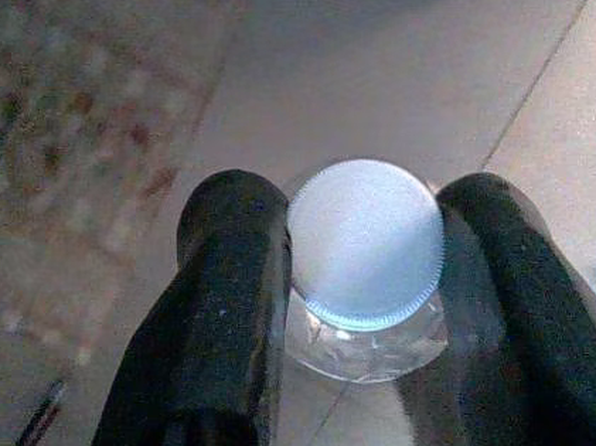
depth reading for the white cap @ (x=365, y=241) (cm) = 9.7
depth reading for point (x=152, y=74) (cm) = 65.2
depth reading for point (x=255, y=84) (cm) = 64.1
depth reading for point (x=156, y=200) (cm) = 68.9
depth reading for point (x=545, y=320) (cm) = 6.3
depth reading for point (x=230, y=40) (cm) = 63.2
